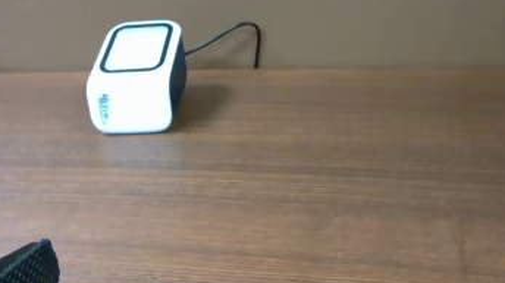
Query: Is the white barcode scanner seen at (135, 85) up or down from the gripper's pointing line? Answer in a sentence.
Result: In gripper coordinates, pointing straight at the white barcode scanner seen at (135, 85) requires the gripper to move down.
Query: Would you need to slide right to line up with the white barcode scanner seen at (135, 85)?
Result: No.
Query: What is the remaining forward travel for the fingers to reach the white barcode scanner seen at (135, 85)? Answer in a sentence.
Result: The axial distance from the jaws to the white barcode scanner seen at (135, 85) is 14.6 in.
